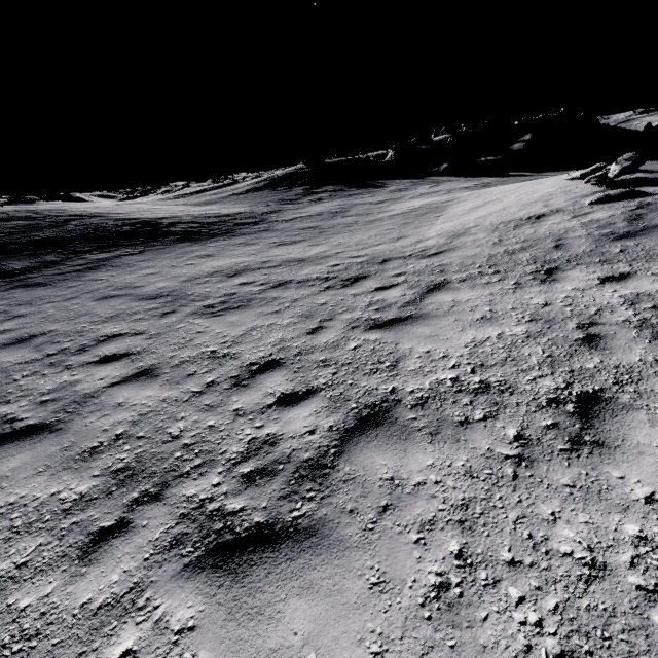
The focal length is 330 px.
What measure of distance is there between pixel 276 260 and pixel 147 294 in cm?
407

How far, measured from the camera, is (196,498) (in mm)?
3230

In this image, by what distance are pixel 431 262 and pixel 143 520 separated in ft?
25.4

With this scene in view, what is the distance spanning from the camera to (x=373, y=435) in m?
3.54

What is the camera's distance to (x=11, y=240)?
16.2 meters

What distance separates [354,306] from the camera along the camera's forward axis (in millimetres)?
6910

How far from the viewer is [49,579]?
107 inches

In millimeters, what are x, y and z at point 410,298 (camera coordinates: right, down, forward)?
(1672, -620, 6730)

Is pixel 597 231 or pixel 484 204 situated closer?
pixel 597 231

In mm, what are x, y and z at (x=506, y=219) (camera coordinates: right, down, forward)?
(5568, -3437, 10328)

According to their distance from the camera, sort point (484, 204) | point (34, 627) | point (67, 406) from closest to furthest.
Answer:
point (34, 627) < point (67, 406) < point (484, 204)

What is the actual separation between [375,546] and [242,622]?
104 centimetres

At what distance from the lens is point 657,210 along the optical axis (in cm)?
768

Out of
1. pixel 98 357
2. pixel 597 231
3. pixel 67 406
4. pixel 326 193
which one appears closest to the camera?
pixel 67 406

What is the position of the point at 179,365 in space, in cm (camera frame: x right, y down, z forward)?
(-258, 63, 567)

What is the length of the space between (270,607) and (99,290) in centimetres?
1081

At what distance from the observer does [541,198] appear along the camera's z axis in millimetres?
11320

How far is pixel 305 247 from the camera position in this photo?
40.8ft

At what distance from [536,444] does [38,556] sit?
4590 millimetres

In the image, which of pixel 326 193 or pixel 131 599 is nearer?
pixel 131 599

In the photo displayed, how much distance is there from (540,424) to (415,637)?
7.27 feet

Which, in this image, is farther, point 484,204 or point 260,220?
point 260,220

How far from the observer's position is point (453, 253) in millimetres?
8656
